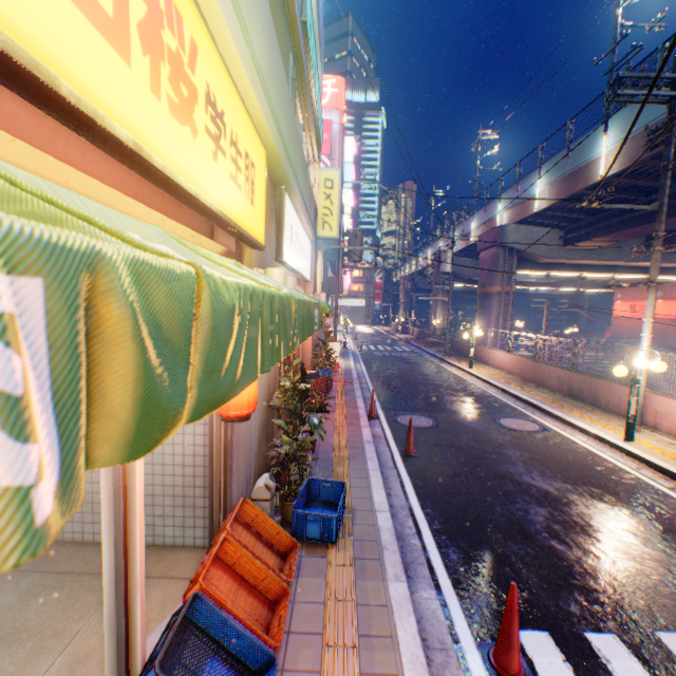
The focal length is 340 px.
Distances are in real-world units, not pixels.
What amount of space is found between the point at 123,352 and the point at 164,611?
4.36 metres

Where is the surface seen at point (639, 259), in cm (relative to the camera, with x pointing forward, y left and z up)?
(2305, -2056, 537)

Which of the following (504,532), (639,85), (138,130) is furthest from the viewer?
(639,85)

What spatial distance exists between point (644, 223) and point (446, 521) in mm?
19558

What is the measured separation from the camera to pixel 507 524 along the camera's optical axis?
543cm

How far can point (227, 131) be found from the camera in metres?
3.19

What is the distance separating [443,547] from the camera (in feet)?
15.9

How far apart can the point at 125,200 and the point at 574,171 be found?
21265 mm

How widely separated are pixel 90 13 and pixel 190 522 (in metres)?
4.83

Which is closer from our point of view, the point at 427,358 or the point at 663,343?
the point at 427,358

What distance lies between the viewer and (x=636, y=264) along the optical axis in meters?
23.8

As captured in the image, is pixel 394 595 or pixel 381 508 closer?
pixel 394 595

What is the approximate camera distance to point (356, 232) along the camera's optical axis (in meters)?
17.0

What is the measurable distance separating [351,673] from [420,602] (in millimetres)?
1291

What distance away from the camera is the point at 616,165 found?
47.0 ft

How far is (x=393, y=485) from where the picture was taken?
255 inches

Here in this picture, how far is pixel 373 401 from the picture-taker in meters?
10.4

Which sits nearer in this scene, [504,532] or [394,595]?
[394,595]

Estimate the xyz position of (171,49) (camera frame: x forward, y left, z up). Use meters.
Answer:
(2.13, 1.05, 1.82)

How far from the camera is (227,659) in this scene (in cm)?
278

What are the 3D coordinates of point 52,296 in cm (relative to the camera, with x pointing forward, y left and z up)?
(32, 27, 4)

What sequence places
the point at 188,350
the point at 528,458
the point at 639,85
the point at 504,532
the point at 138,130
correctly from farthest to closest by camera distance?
the point at 639,85, the point at 528,458, the point at 504,532, the point at 138,130, the point at 188,350

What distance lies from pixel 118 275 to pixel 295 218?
25.6ft
